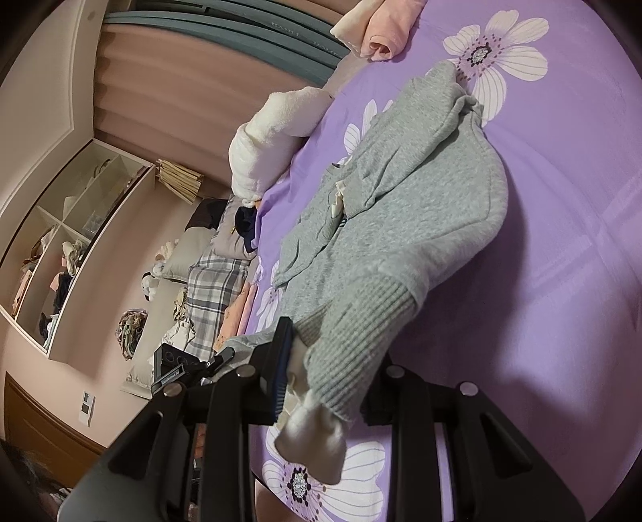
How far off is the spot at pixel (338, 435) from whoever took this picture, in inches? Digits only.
3.0
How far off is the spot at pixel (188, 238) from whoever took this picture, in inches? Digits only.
59.3
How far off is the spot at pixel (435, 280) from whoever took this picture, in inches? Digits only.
3.7
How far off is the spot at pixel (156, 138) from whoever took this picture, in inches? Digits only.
55.2
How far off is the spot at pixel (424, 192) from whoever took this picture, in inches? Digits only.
7.9
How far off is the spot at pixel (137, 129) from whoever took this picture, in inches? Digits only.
51.5
